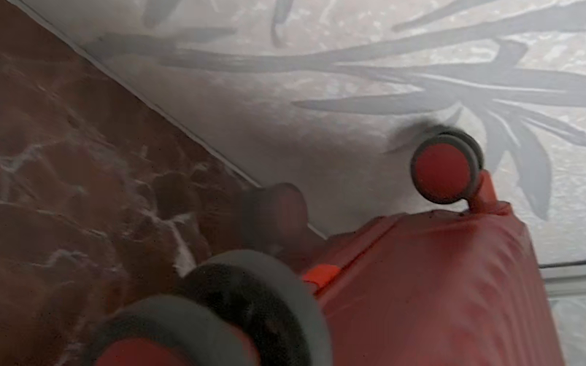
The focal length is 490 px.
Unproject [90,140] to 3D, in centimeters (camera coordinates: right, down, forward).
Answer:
(-14.1, -2.9, 34.6)

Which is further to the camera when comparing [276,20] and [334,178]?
[334,178]

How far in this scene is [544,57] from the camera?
36.0cm

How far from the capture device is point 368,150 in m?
0.49

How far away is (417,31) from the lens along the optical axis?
348 millimetres

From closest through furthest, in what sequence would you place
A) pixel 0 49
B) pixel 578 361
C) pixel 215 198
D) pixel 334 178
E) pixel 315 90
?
pixel 0 49
pixel 315 90
pixel 215 198
pixel 334 178
pixel 578 361

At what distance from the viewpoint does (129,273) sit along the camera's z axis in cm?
35.8

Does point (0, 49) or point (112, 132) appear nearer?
point (0, 49)

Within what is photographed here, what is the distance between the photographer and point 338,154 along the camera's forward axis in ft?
1.62

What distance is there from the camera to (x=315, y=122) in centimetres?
45.2

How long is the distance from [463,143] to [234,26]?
209 mm

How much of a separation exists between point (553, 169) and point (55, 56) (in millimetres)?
463

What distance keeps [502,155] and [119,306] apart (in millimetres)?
367

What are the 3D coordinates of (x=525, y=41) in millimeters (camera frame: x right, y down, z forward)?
(169, -97, 348)

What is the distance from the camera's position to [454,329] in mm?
242

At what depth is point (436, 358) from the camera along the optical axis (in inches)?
8.55

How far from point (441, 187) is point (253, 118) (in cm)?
17.5

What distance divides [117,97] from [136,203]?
76 mm

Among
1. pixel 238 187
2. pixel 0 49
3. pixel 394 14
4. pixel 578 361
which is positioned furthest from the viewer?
pixel 578 361

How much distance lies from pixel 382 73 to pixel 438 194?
0.354 ft

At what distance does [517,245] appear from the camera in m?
0.37

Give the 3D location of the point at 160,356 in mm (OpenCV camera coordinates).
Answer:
(-31, 39, 121)

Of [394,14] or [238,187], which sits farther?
[238,187]
